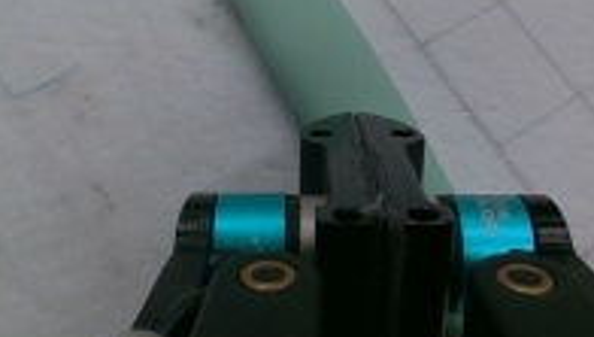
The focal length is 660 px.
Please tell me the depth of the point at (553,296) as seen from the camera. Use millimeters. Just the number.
67
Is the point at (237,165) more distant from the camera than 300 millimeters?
no
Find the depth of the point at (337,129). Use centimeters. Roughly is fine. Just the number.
9
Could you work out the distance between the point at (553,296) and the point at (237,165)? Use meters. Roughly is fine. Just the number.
0.06
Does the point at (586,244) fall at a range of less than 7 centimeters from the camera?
no
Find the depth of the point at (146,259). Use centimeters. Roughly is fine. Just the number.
11
